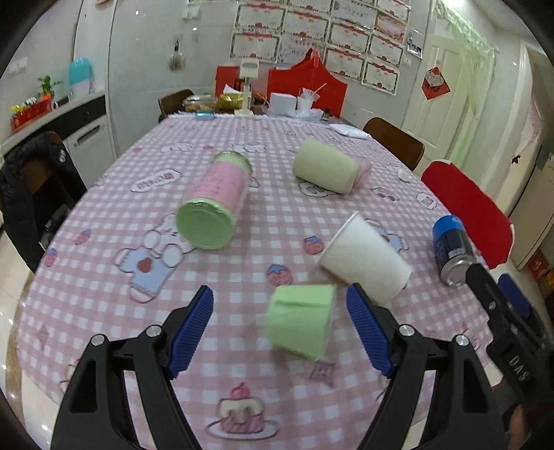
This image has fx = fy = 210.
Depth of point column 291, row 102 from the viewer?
About 76.6 centimeters from the camera.
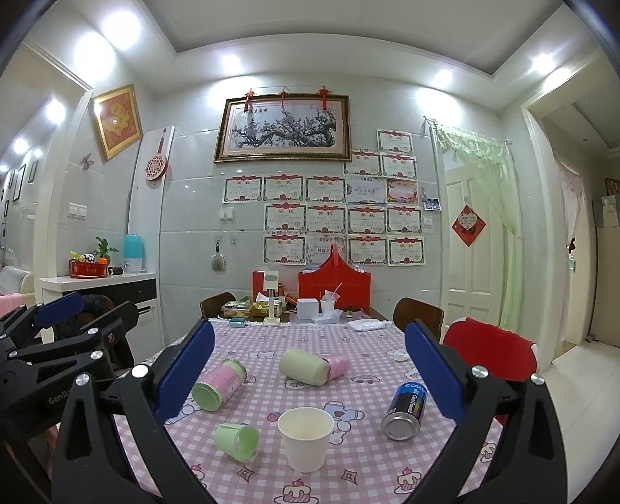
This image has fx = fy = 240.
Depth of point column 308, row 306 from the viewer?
About 110.2 centimeters from the camera.
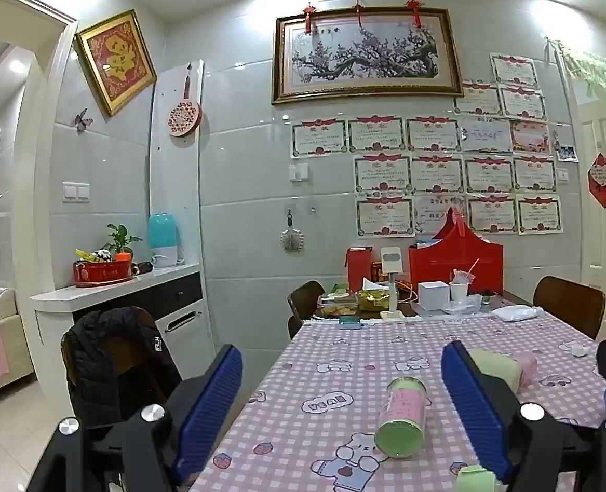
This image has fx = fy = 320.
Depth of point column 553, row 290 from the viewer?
About 94.3 centimeters from the camera.
